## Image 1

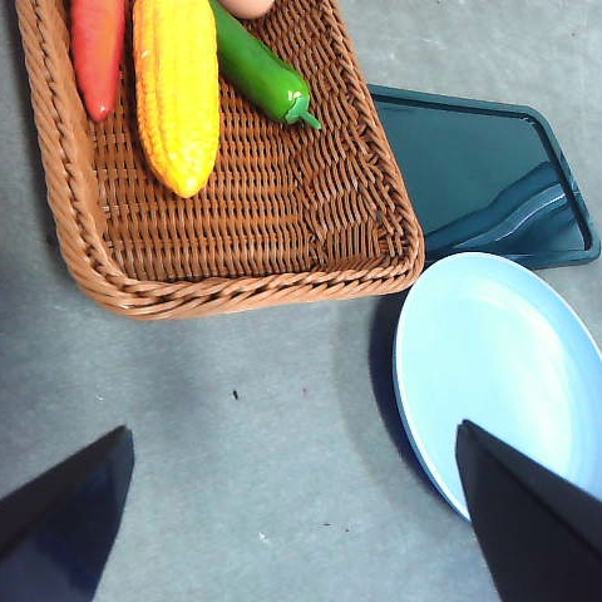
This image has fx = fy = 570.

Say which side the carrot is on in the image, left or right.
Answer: left
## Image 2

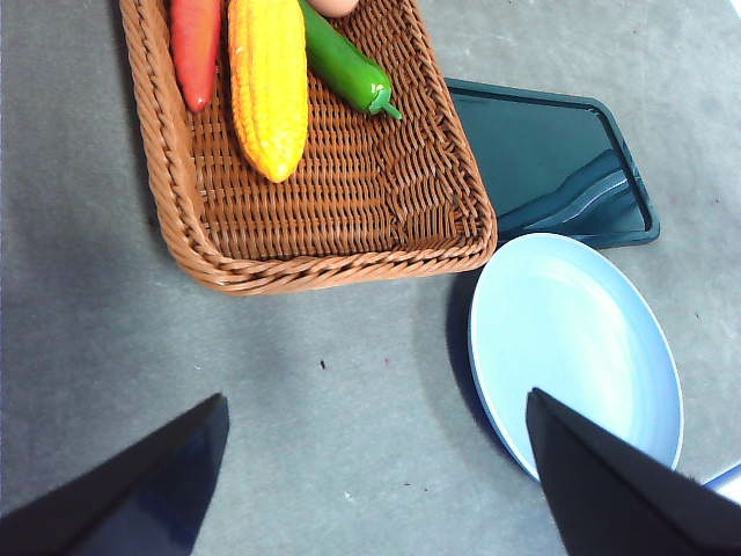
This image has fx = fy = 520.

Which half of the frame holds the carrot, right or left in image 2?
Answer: left
